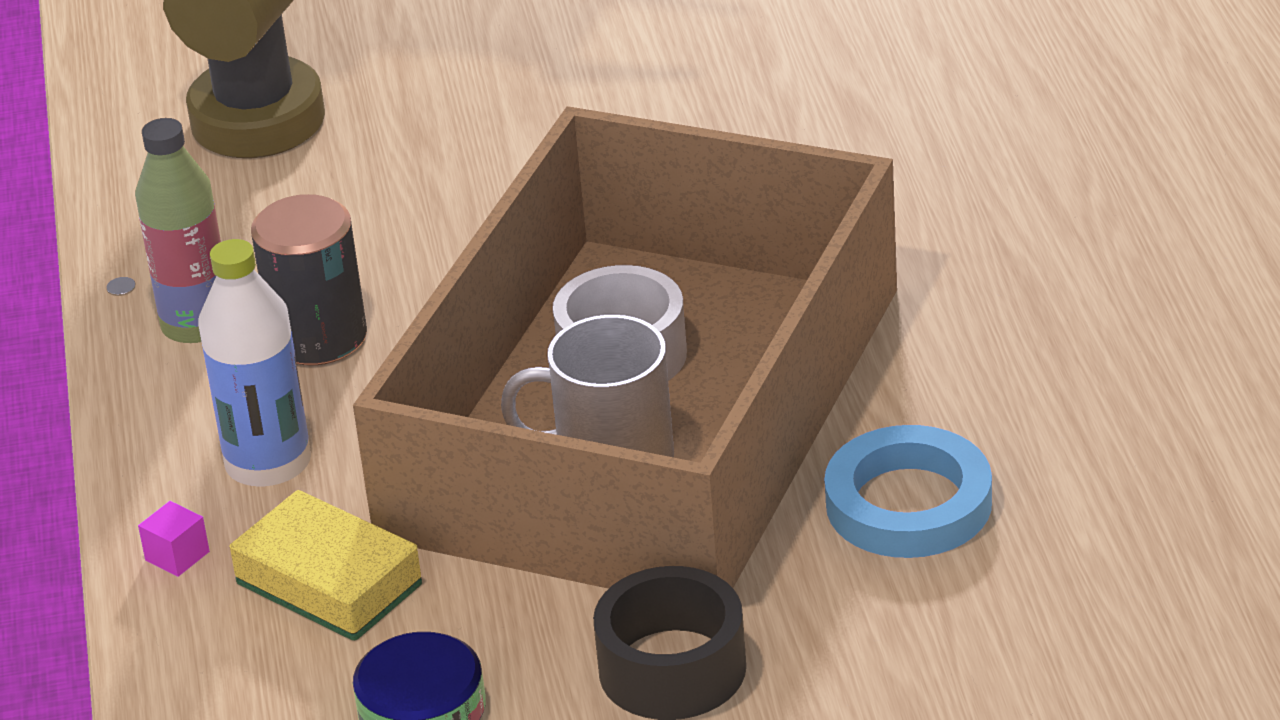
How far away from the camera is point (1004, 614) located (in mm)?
2364

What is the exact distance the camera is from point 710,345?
8.586ft

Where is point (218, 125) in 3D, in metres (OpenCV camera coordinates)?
(-0.340, -0.189, 2.847)

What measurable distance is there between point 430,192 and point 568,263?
162 mm

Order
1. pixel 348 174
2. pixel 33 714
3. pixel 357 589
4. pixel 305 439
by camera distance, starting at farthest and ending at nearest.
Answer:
pixel 33 714, pixel 348 174, pixel 305 439, pixel 357 589

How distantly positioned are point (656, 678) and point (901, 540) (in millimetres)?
224

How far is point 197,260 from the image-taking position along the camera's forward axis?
2627 millimetres

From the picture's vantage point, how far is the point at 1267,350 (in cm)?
257.0

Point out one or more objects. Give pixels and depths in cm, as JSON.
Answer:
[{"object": "coin", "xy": [121, 286], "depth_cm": 273.1}, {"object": "can", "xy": [420, 679], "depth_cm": 230.2}]

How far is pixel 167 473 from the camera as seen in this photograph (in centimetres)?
254.7

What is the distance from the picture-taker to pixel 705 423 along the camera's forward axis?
254.4 centimetres

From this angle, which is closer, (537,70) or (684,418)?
(684,418)

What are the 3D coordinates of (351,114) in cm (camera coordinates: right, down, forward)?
(-23.8, -20.2, 290.4)

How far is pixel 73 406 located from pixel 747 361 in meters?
0.501

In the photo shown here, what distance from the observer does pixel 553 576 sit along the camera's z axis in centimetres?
242.6

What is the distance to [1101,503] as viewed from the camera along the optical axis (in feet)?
8.029

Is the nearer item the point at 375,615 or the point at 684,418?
the point at 375,615

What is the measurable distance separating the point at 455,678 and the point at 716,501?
0.684 ft
